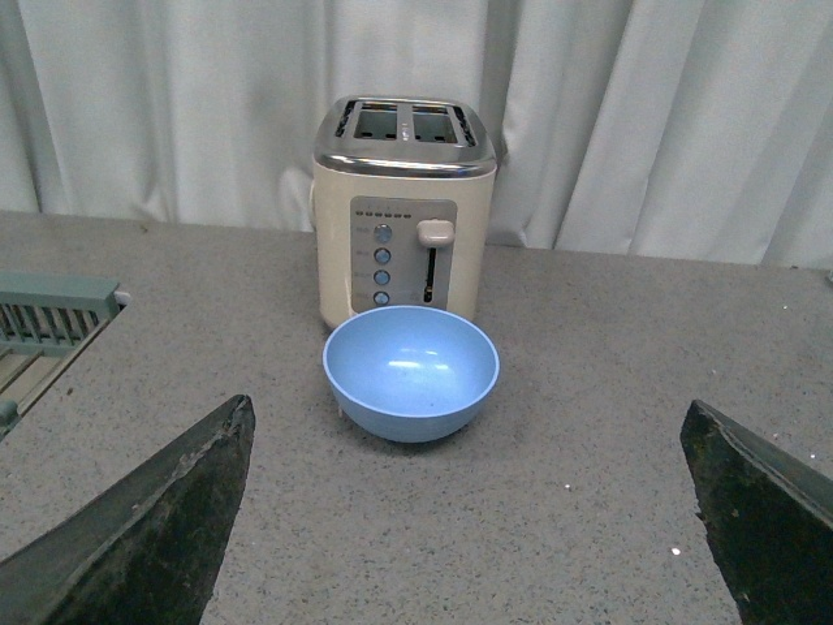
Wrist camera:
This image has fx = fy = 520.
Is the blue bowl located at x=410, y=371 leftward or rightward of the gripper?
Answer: I'm going with left.
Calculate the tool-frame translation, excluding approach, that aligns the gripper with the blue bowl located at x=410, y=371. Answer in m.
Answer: You'd move 0.014 meters left and 0.204 meters down.
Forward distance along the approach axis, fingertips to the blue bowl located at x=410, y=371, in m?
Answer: That'd be 0.299 meters.
